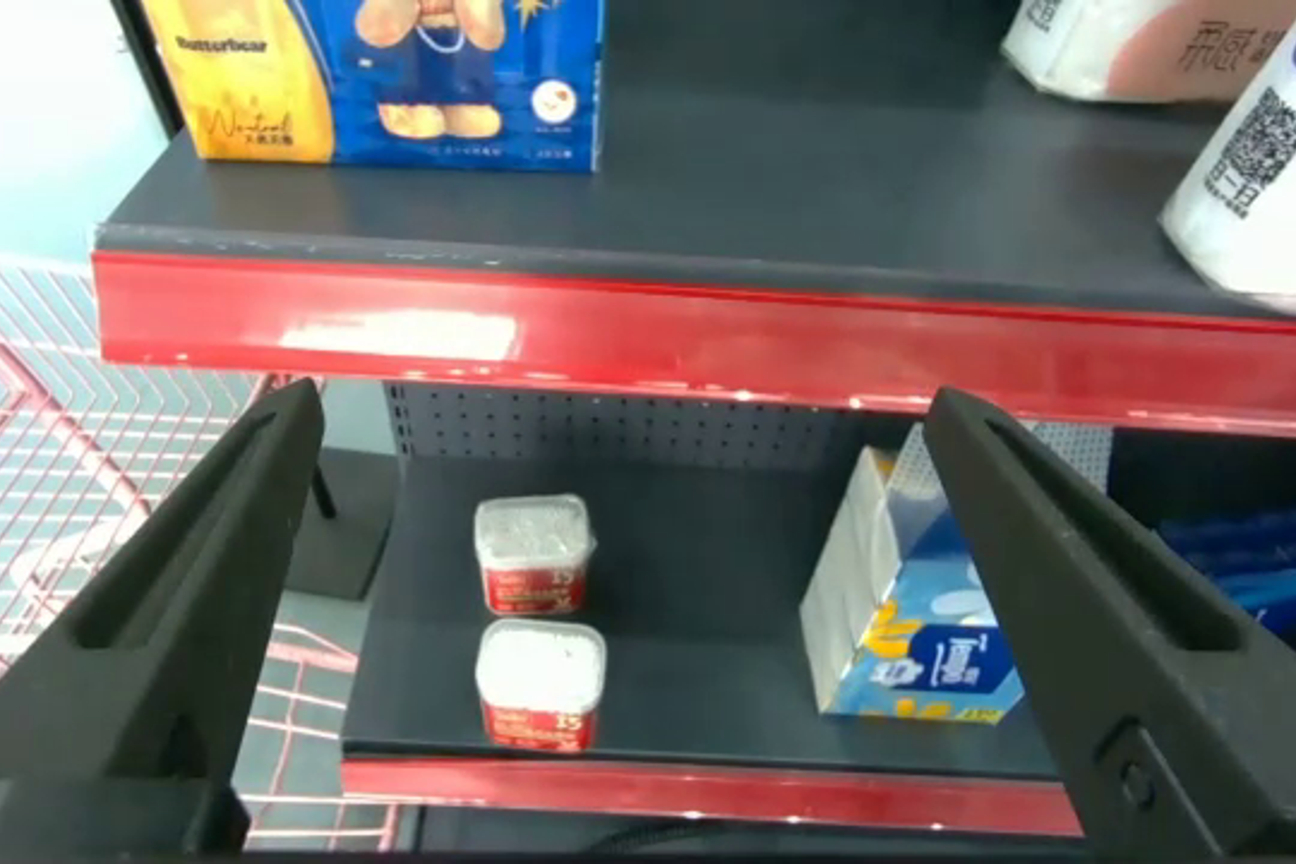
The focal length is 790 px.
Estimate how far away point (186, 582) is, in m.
0.085
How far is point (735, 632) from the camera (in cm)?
64.1
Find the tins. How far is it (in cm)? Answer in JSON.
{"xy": [531, 558], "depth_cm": 60.1}
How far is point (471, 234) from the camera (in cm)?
28.2
